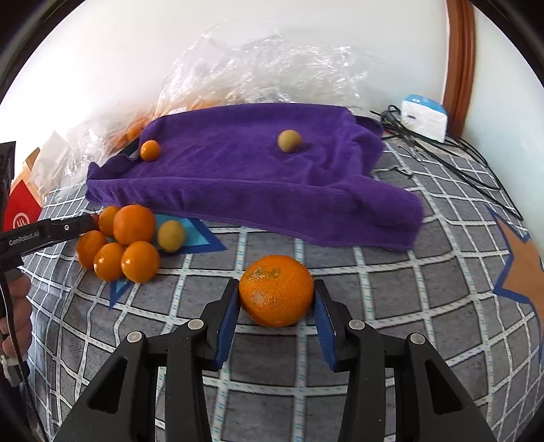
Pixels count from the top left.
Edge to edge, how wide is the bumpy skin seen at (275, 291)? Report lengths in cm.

approximately 3.9 cm

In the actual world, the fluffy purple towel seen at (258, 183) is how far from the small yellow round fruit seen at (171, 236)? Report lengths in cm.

approximately 7.8 cm

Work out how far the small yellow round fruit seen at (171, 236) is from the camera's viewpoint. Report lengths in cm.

approximately 14.8 cm

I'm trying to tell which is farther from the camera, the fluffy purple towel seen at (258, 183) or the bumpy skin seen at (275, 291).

the fluffy purple towel

